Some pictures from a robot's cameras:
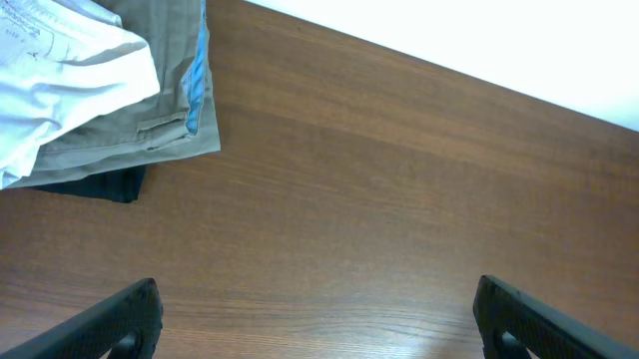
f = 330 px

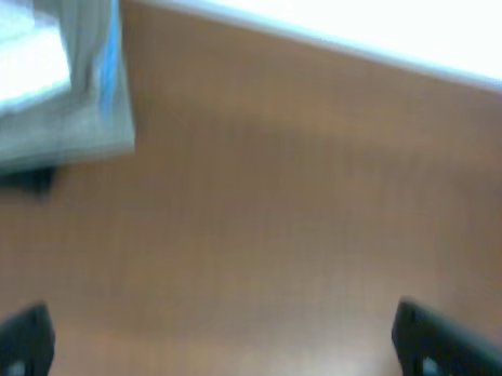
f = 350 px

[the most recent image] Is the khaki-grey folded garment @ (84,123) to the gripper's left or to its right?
Left

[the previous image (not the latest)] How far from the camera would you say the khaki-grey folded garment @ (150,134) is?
13.4 inches

